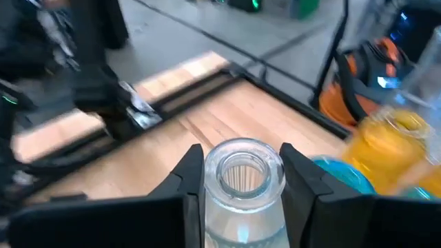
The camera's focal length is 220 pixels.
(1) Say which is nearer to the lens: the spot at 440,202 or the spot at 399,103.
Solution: the spot at 440,202
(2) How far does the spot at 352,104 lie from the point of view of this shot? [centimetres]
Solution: 114.7cm
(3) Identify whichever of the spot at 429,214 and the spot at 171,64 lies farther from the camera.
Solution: the spot at 171,64
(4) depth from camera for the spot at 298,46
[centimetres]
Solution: 259.6cm
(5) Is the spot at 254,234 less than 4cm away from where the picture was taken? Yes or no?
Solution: no
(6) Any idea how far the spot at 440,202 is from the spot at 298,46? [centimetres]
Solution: 285.5cm
